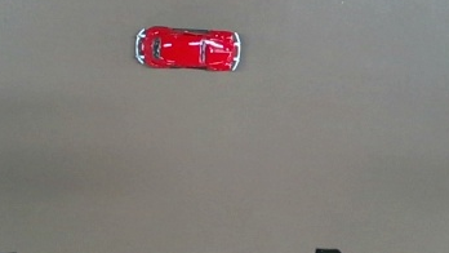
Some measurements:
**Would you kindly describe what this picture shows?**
A shiny red toy car with silver bumpers sits on a plain greyish-brown surface, seen from above, with a small dark shape at the bottom edge.

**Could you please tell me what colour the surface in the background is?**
The surface is a greyish brown.

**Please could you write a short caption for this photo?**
A red toy car rests alone on a plain surface.

**will need to grip the toy at (187, 49), how wide is it**
Approx. 4.2 cm.

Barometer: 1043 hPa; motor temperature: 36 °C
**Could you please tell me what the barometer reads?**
1043 hPa

